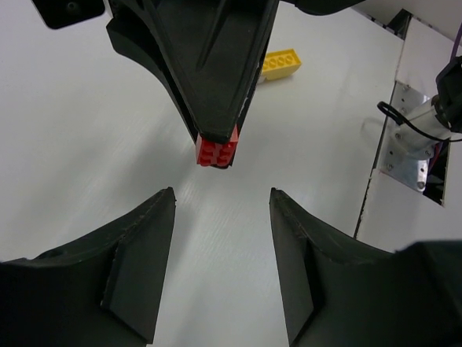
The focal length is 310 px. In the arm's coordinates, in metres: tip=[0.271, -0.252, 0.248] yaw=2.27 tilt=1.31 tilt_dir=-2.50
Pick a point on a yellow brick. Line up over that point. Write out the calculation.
Yellow brick: at (281, 64)
Spot straight below the gripper: (184, 259)
Gap right in the picture ≈ 0.130 m
Gap up in the picture ≈ 0.288 m
Picture right, in the arm's axes = (cos(yaw), sin(yaw)) = (cos(2.27), sin(2.27)) = (-0.644, 0.765)
Picture up, in the arm's axes = (-sin(yaw), cos(yaw)) = (-0.765, -0.644)
Move = gap right · picture right + gap up · picture up = 0.130 · (-0.644, 0.765) + 0.288 · (-0.765, -0.644) = (-0.304, -0.086) m
Goal = tip + move = (0.271, -0.252) + (-0.304, -0.086) = (-0.033, -0.338) m
Length of the move = √((-0.304)² + (-0.086)²) = 0.316 m
Lined up to begin with (within 0.02 m)? 0.316 ≥ 0.02, so no
